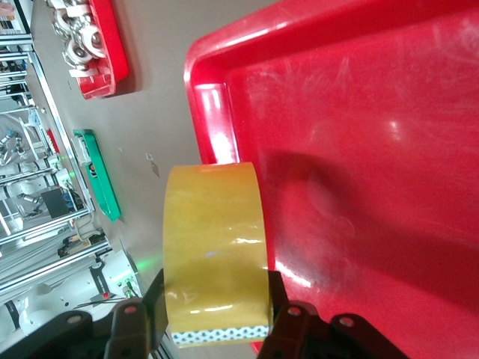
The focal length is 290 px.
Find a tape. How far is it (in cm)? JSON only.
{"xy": [212, 232], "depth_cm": 13.7}
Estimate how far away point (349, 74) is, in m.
0.15
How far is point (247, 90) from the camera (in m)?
0.23
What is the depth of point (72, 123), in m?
1.23
